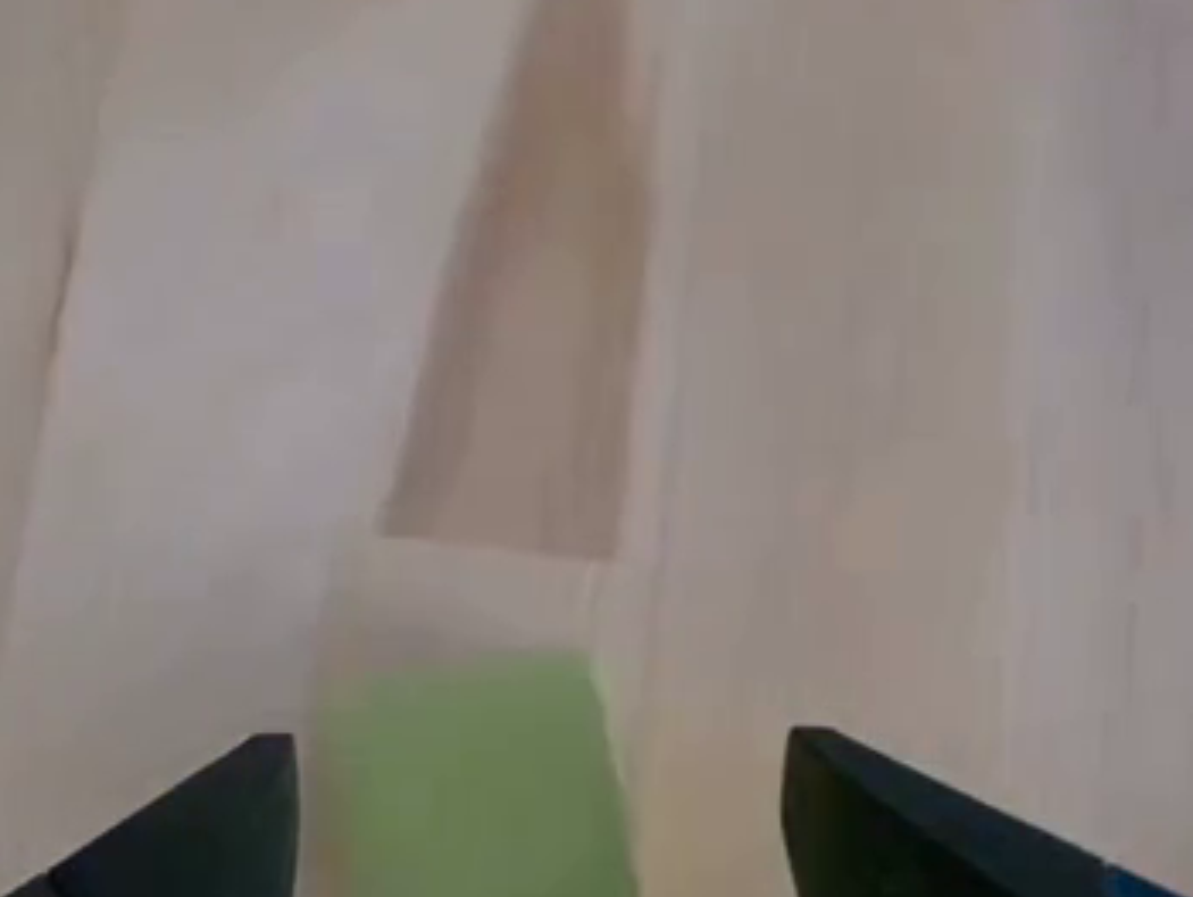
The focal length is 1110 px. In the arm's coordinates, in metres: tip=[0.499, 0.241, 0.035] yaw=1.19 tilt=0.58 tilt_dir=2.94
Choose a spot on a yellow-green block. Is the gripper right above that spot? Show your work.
Yellow-green block: at (468, 748)
Going straight down, the gripper lands at: (560, 784)
Gap right in the image ~ -0.011 m
Gap up in the image ~ 0.004 m
Image right, in the arm's axes = (cos(yaw), sin(yaw)) = (cos(1.19), sin(1.19)) = (0.372, 0.928)
Image up, in the arm's axes = (-sin(yaw), cos(yaw)) = (-0.928, 0.372)
Move = gap right * image right + gap up * image up = -0.011 * (0.372, 0.928) + 0.004 * (-0.928, 0.372) = (-0.008, -0.009) m
Target = tip + move = (0.499, 0.241) + (-0.008, -0.009) = (0.491, 0.232) m
Distance to move = sqrt((-0.008)**2 + (-0.009)**2) = 0.012 m
Lined up (within 0.02 m)? 0.012 < 0.02, so yes
